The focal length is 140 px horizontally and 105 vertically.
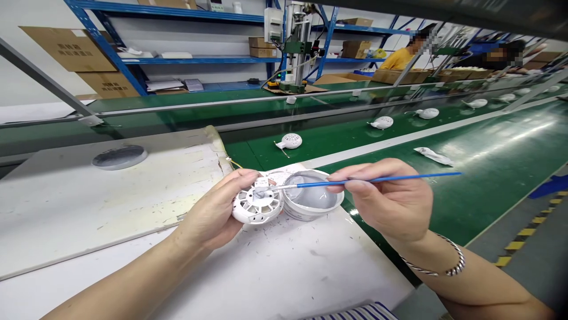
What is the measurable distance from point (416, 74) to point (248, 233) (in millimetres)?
1938

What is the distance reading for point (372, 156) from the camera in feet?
1.407

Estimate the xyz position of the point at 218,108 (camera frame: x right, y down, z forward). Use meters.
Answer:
(-0.817, -0.908, 1.859)

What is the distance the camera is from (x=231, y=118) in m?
1.987

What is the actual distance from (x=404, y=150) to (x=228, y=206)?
1.895 ft

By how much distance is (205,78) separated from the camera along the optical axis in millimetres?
2013

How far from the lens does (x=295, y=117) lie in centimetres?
65.2

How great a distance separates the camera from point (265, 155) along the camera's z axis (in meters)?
0.429

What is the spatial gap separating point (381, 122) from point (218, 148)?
632mm

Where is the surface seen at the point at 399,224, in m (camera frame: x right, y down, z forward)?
(0.100, 0.071, 0.116)

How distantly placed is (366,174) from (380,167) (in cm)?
1.5

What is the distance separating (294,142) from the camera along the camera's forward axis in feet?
1.406

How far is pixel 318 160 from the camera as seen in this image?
411mm

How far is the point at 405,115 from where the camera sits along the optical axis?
29.19 inches

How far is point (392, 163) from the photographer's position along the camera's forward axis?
0.382ft

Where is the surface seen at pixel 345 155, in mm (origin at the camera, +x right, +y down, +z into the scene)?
(202, -17, 429)

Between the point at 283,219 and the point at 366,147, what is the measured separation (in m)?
0.399
